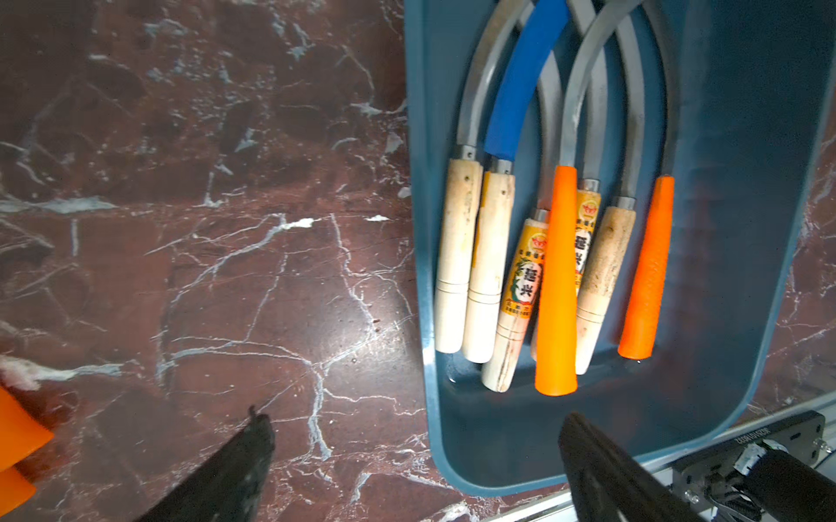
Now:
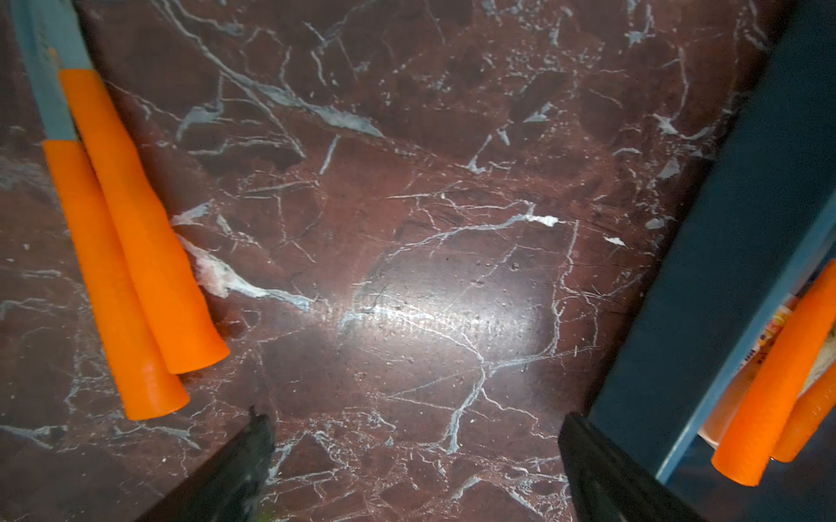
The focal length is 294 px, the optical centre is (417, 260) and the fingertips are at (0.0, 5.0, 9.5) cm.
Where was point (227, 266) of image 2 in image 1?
[27, 362]
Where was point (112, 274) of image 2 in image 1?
out of view
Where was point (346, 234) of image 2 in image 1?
[123, 297]
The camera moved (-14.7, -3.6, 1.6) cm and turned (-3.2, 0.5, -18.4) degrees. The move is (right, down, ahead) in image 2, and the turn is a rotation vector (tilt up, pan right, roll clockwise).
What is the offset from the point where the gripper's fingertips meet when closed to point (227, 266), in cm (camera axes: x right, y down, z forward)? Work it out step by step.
Match in image 1: (27, 362)
Lens distortion: small
With the camera's turn undone = (27, 362) rotated by (3.2, -0.5, 18.4) degrees = (12, 217)
Shift in x = 12 - 227 = -215 px
Pixels from centre = 12 - 417 = -405 px
Depth = (focal length * move right - pixels from centre * move ahead) / shift = (294 * (-14.7) - (-405) * 1.6) / (-215) = (-4321.8 - (-648)) / (-215) = -3673.8 / (-215) = 17.1 cm
Right of the camera = (x - centre x) * depth / focal length = (227 - 417) * 17.1 / 294 = -11.1 cm
Down from the camera = (y - centre y) * depth / focal length = (266 - 260) * 17.1 / 294 = 0.3 cm
Offset = (right, down, depth) - fingertips = (-11.1, 0.3, 17.1) - (0.0, 5.0, 9.5) = (-11.1, -4.7, 7.6) cm
Between the fingers? no
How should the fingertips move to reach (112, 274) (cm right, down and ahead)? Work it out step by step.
Match in image 1: out of view, so can't triangulate
Estimated depth: about 15.6 cm
Right of the camera = (x - centre x) * depth / focal length = (112 - 417) * 15.6 / 294 = -16.2 cm
Down from the camera = (y - centre y) * depth / focal length = (274 - 260) * 15.6 / 294 = 0.7 cm
Offset = (right, down, depth) - fingertips = (-16.2, 0.7, 15.6) - (0.0, 5.0, 9.5) = (-16.2, -4.3, 6.1) cm
Between the fingers? no
